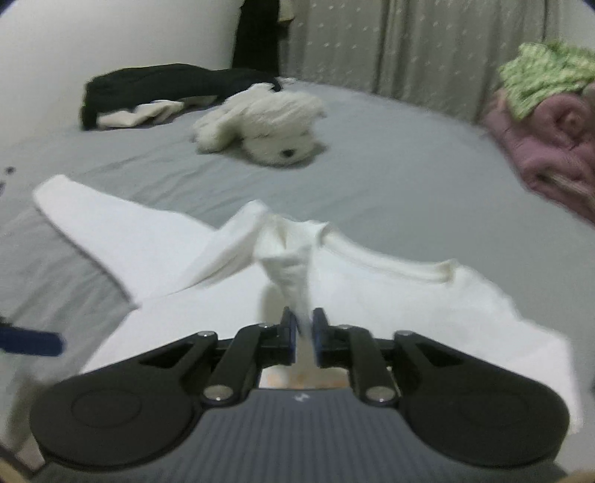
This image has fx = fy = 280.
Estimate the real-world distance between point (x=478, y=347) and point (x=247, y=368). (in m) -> 0.194 meters
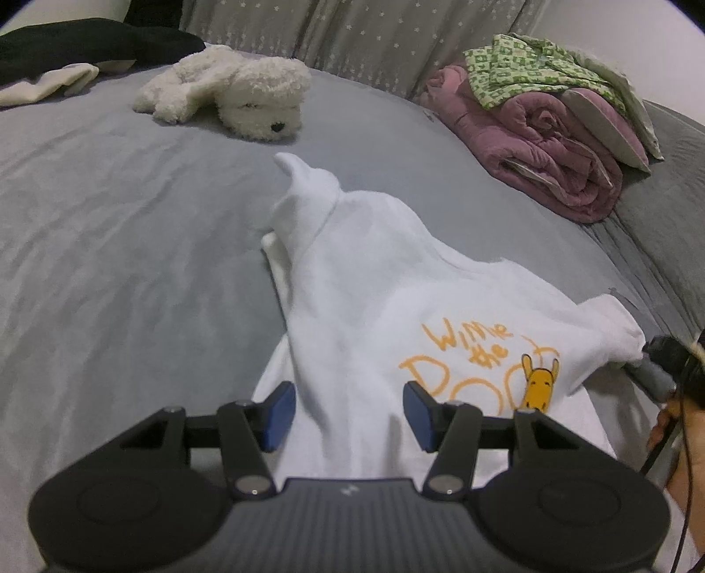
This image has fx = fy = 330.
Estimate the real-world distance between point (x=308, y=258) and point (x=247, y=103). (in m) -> 0.291 meters
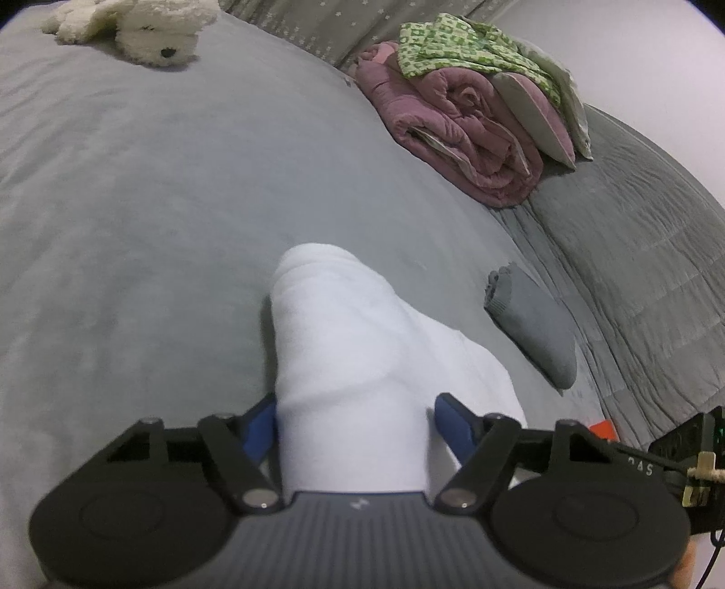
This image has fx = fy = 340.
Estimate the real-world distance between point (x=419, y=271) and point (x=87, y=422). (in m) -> 0.321 meters
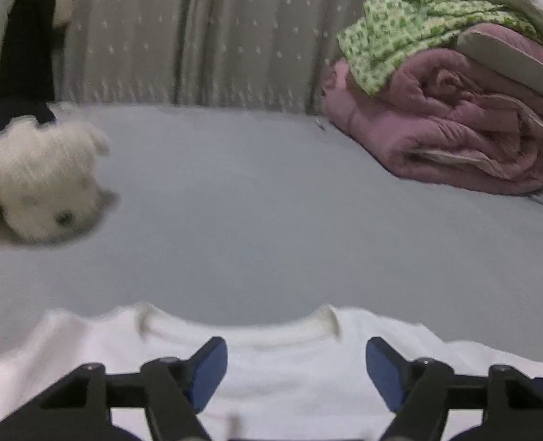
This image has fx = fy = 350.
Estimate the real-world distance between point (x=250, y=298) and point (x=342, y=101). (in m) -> 0.829 meters
